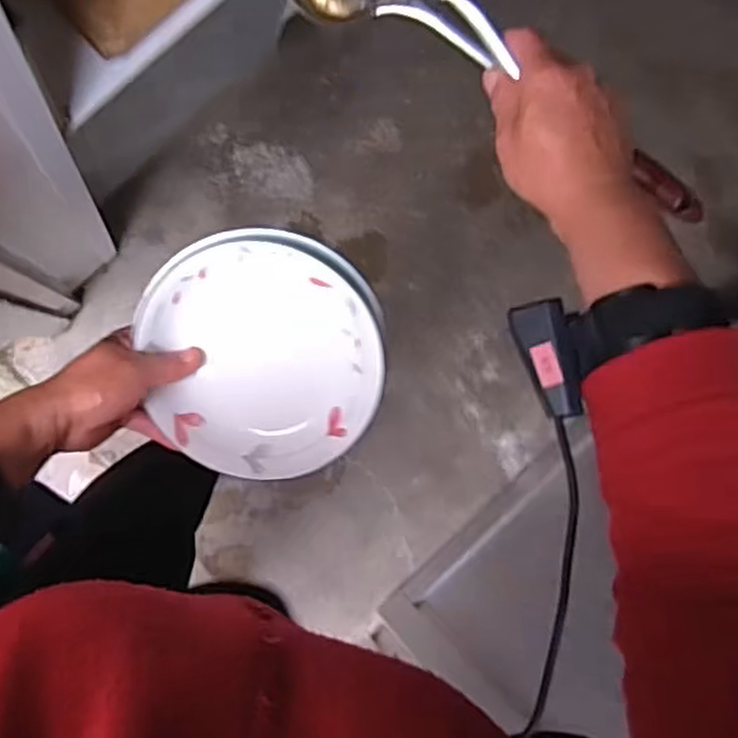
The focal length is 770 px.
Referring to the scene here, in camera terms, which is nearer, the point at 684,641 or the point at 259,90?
the point at 684,641

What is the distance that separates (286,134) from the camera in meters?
1.461

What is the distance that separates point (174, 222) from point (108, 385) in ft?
3.157

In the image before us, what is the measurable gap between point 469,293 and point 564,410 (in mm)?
1236

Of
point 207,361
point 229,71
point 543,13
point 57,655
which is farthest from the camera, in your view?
point 543,13

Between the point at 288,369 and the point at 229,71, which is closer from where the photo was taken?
the point at 288,369

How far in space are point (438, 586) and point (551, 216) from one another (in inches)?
41.44

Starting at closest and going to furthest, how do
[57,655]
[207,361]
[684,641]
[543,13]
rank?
[57,655], [684,641], [207,361], [543,13]

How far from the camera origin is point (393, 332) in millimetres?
1503

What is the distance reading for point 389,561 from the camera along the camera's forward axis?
1.529m

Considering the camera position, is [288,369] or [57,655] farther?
[288,369]

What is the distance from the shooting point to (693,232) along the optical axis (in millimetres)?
1600

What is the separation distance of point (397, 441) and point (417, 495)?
114 mm

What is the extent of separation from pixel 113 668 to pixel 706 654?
0.830 feet

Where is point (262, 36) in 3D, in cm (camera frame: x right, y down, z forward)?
(-19.5, -60.2, 136.0)

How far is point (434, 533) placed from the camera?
1.547 metres

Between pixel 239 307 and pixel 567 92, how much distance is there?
0.852ft

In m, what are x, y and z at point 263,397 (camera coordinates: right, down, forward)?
(-0.084, 0.022, 0.592)

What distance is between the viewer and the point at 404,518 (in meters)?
1.537

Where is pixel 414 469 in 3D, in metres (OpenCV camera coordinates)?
(0.081, 0.197, 1.540)

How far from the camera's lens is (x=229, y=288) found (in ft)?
1.824

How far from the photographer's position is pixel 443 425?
154.8 cm

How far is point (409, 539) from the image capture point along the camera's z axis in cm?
153.6
